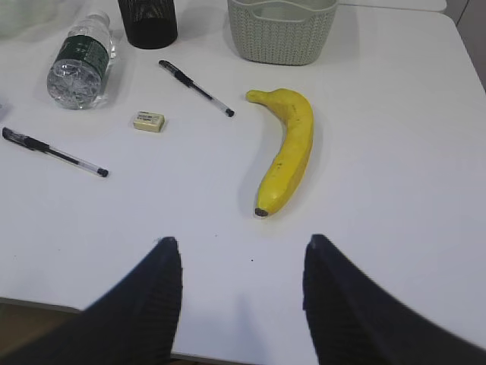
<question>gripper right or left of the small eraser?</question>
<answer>right</answer>
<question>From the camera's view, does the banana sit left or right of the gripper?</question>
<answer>right</answer>
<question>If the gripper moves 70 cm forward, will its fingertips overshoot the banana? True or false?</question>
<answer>true</answer>
